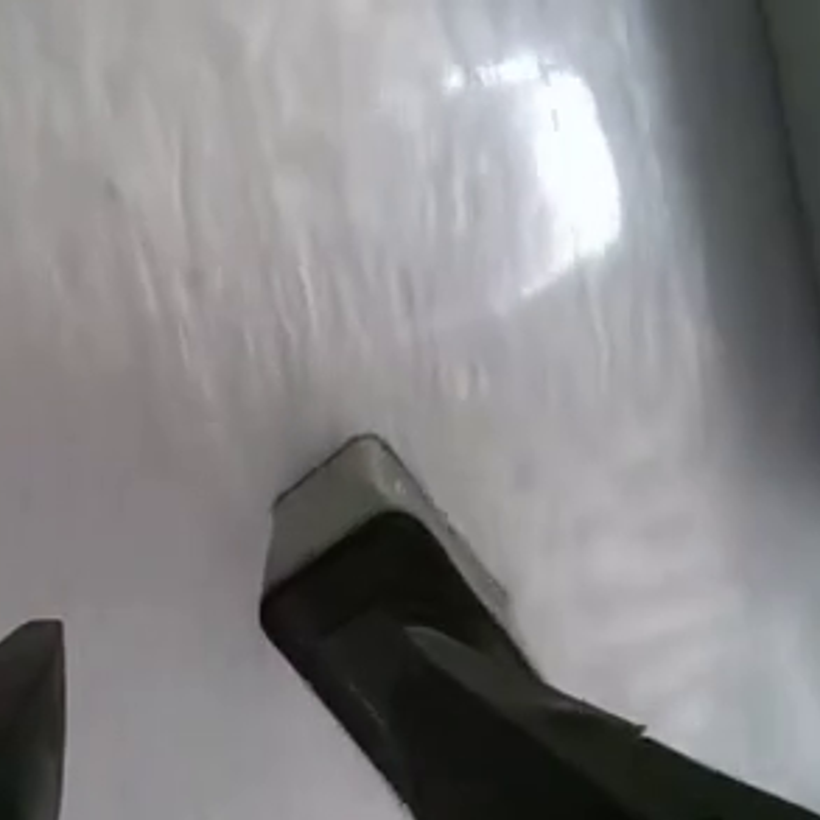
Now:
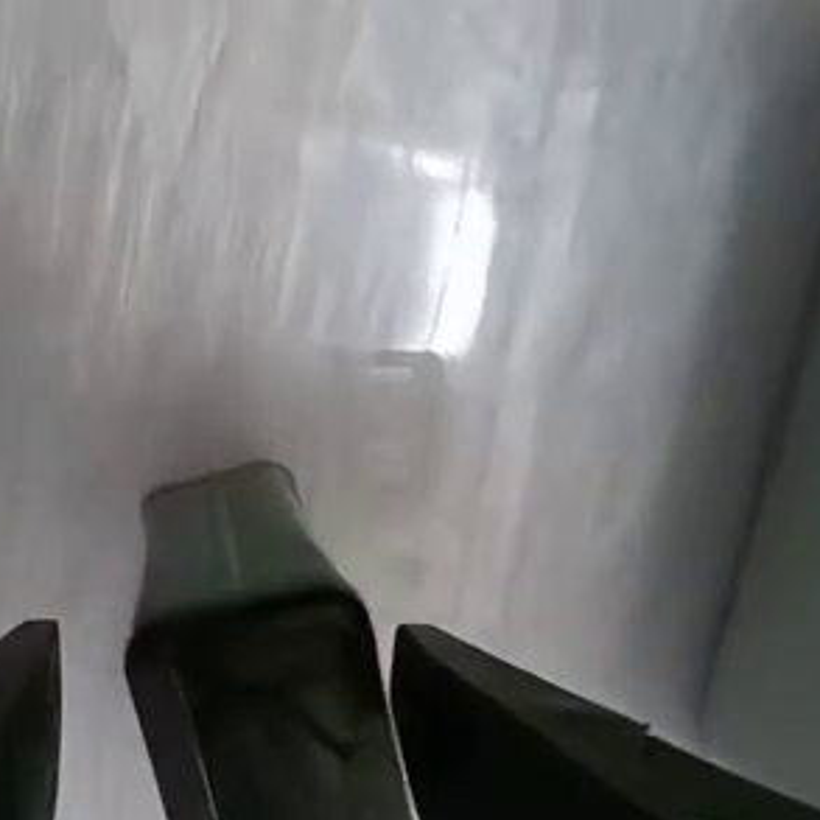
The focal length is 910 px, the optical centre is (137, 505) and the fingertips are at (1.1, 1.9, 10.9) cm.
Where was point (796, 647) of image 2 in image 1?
out of view
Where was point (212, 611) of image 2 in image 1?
[302, 569]
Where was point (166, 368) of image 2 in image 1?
[248, 398]
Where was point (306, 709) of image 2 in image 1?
[400, 607]
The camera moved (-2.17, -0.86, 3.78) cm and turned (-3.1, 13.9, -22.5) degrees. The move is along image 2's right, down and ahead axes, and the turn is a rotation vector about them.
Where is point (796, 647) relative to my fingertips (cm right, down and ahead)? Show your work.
Same point in image 1: out of view, so can't triangulate
Estimated depth ≈ 17.2 cm
Right of the camera = (x - centre x) × depth / focal length = (796 - 137) × 17.2 / 910 = 12.5 cm
Down from the camera = (y - centre y) × depth / focal length = (647 - 505) × 17.2 / 910 = 2.7 cm
Offset = (right, down, depth) - fingertips = (12.5, 2.7, 17.2) - (1.1, 1.9, 10.9) = (11.4, 0.8, 6.3) cm
Is that point where the fingertips would close? no
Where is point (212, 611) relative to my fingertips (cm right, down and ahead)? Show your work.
Same point in image 1: (302, 569)
Lens distortion: small
Without the rotation = (302, 569) rotated by (3.1, -13.9, 22.5) degrees = (58, 535)
Disparity in x = 58 - 212 = -154 px
Pixels from centre = 58 - 137 = -79 px
Depth = (focal length × move right - pixels from centre × move ahead) / disparity = (910 × (-2.17) - (-79) × 3.78) / (-154) = (-1974.7 - (-298.62)) / (-154) = -1676.08 / (-154) = 10.9 cm
Right of the camera = (x - centre x) × depth / focal length = (212 - 137) × 10.9 / 910 = 0.9 cm
Down from the camera = (y - centre y) × depth / focal length = (611 - 505) × 10.9 / 910 = 1.3 cm
Offset = (right, down, depth) - fingertips = (0.9, 1.3, 10.9) - (1.1, 1.9, 10.9) = (-0.2, -0.6, 0.0) cm
Is that point where the fingertips would close? yes
